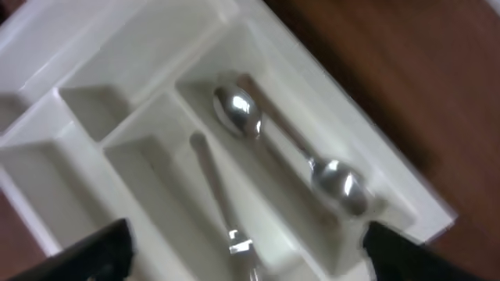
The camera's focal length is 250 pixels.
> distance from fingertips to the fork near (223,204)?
It's 20.1 cm.
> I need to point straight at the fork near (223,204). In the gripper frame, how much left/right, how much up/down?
Move the gripper 2.9 cm left and 11.6 cm down.
